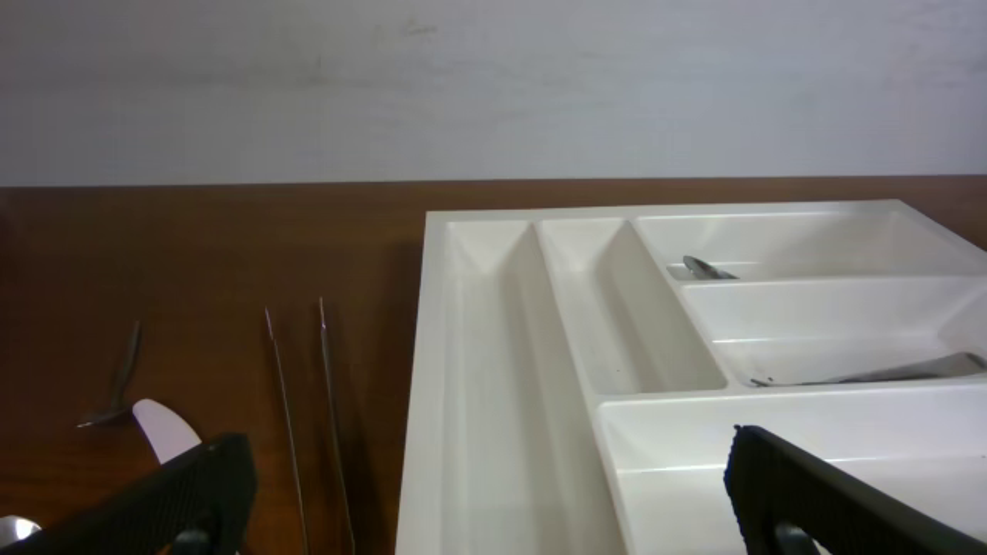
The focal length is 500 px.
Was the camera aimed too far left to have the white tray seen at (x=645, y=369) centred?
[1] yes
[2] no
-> 1
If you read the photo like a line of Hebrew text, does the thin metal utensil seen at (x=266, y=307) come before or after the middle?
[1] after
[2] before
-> 1
